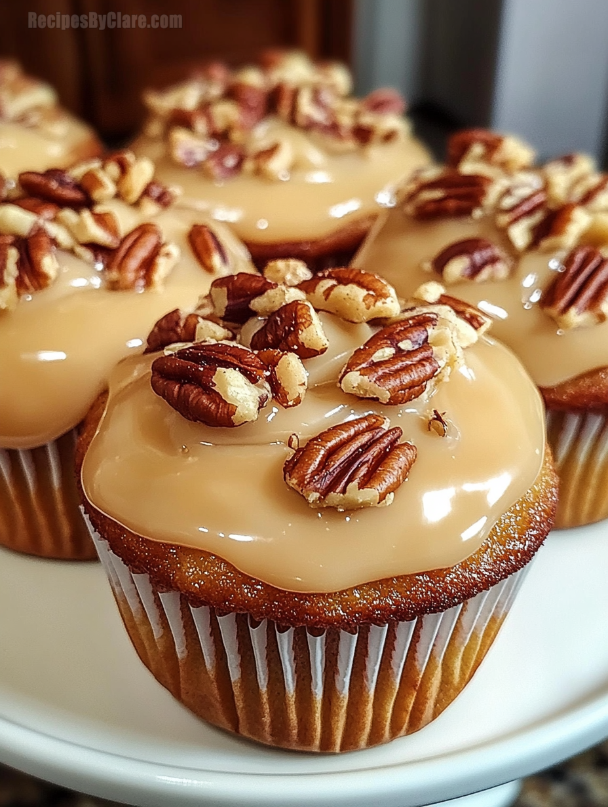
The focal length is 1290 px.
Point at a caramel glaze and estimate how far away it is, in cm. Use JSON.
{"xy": [278, 521], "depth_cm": 18.9}
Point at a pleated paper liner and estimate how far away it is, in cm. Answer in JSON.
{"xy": [308, 663], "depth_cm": 20.2}
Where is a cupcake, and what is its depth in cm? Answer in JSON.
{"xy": [316, 507], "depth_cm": 18.9}
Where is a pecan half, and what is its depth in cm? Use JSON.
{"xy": [350, 465], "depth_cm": 18.9}
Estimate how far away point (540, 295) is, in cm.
24.0
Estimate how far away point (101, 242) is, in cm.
24.0
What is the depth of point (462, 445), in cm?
19.9
